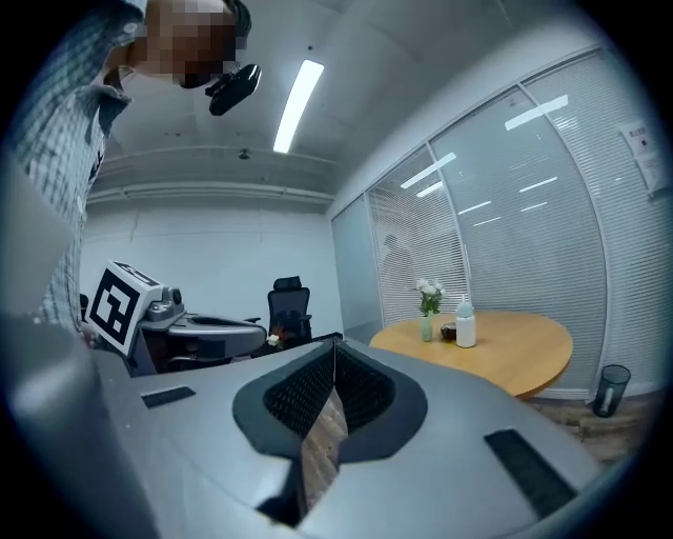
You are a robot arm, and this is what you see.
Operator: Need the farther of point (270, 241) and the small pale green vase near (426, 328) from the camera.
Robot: point (270, 241)
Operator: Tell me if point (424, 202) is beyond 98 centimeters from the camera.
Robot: yes
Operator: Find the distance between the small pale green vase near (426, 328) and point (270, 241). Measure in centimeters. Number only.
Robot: 268.2
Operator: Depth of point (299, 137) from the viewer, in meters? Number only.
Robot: 2.240
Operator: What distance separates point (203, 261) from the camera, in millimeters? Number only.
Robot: 2164
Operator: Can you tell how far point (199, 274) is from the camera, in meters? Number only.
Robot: 2.110
